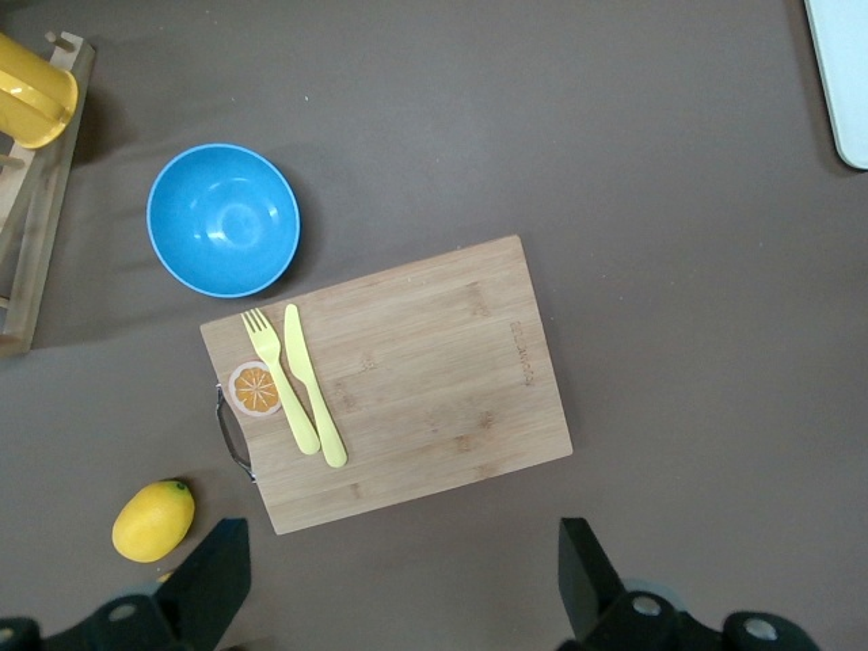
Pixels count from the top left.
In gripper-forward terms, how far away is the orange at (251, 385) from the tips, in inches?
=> 14.2 in.
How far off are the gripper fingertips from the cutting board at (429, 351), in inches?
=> roughly 14.4 in
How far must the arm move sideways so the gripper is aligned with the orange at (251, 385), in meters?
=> Approximately 0.177 m to the left.
